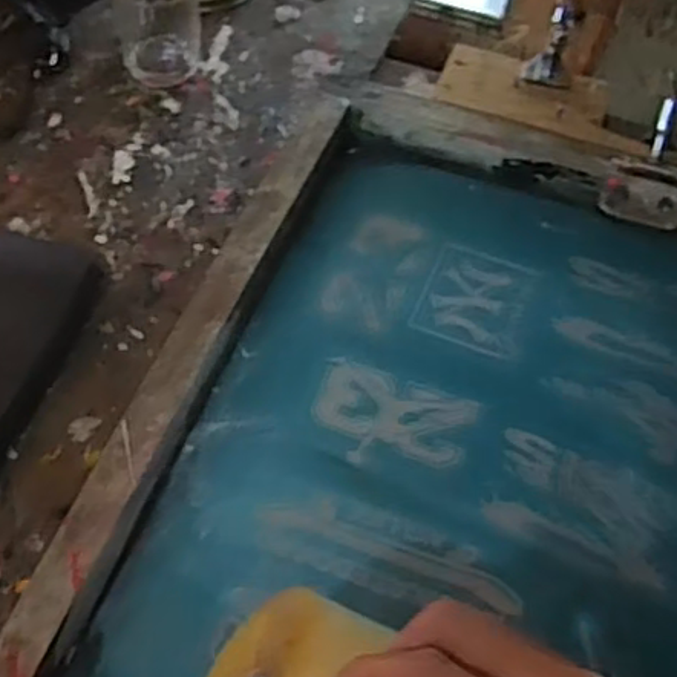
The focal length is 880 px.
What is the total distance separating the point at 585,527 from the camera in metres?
0.574

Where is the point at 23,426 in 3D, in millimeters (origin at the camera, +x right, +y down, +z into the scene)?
(-218, 62, 592)

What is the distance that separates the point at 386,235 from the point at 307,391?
0.476 ft

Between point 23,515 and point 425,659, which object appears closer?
point 425,659

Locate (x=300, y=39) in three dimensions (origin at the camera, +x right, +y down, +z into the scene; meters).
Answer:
(-0.035, -0.256, 0.796)

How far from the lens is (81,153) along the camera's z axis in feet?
2.361

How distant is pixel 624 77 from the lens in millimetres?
849

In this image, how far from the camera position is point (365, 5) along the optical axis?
814mm

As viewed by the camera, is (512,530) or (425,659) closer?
(425,659)

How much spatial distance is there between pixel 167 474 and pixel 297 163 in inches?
10.04

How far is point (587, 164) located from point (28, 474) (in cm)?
46.0

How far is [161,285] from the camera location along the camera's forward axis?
662 mm

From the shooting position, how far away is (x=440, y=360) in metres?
0.635

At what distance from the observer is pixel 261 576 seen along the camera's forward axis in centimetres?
54.7

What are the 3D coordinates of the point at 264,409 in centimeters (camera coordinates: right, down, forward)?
(-5.3, 5.1, 61.2)

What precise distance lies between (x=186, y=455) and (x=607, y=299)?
325 millimetres

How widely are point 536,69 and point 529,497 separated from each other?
345 mm

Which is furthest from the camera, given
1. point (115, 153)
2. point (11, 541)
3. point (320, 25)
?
point (320, 25)

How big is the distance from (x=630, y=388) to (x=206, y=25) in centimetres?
47.3

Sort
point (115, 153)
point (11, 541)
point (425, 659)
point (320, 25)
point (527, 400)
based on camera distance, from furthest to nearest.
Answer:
1. point (320, 25)
2. point (115, 153)
3. point (527, 400)
4. point (11, 541)
5. point (425, 659)

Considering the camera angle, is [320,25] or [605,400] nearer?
[605,400]

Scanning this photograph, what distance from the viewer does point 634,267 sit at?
0.679 metres

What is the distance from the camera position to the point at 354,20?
807 mm
